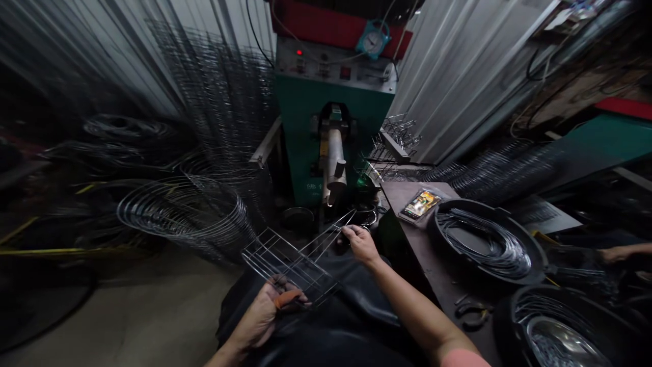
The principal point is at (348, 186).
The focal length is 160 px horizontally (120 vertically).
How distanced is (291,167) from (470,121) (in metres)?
1.478

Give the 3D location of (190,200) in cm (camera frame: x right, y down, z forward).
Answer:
(-60.5, 7.1, 61.7)

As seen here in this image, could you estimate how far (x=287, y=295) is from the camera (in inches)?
11.04

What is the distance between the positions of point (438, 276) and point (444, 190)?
55.2 centimetres

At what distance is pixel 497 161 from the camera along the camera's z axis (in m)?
1.232

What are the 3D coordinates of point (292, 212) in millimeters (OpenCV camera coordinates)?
(-360, 218, 1042)

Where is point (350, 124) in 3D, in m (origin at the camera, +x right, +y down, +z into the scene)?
(0.007, -0.274, 0.536)

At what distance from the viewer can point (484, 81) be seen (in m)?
1.010

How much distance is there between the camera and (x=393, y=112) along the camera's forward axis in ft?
3.767

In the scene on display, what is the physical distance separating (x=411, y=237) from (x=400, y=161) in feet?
1.316

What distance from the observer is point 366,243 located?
34.3cm

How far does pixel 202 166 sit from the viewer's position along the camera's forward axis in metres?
0.664

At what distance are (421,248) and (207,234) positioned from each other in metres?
0.724

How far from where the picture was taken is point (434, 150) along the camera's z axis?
1561 mm

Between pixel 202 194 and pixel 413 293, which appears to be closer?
pixel 413 293

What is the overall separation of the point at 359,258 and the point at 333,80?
0.611 metres

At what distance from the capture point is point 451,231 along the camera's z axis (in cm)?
66.1

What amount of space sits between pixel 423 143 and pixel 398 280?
60.60 inches

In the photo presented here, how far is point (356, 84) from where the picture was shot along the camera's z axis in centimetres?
47.0
